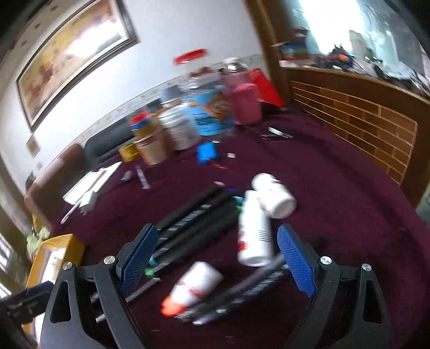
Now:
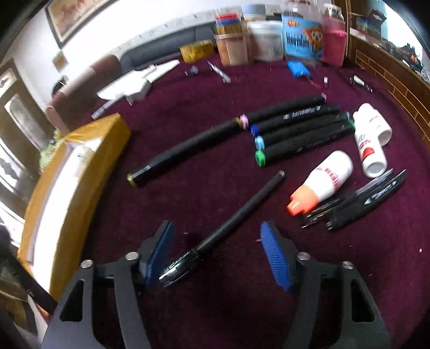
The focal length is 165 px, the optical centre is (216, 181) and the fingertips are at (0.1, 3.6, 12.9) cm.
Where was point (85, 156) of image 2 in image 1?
[56, 264]
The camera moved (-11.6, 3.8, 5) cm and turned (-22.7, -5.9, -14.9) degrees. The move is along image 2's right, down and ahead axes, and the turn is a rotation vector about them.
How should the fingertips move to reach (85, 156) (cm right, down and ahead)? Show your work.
Same point in image 1: (56, 264)
Lens distortion: too large to triangulate
Depth by eye: about 19.9 cm
Right of the camera: about -20.7 cm
Down from the camera: about -4.0 cm
Offset = (right, down, depth) - fingertips = (-20.7, -4.0, 19.9) - (0.1, 3.6, 12.9) = (-20.8, -7.6, 7.0) cm
Between the fingers? no
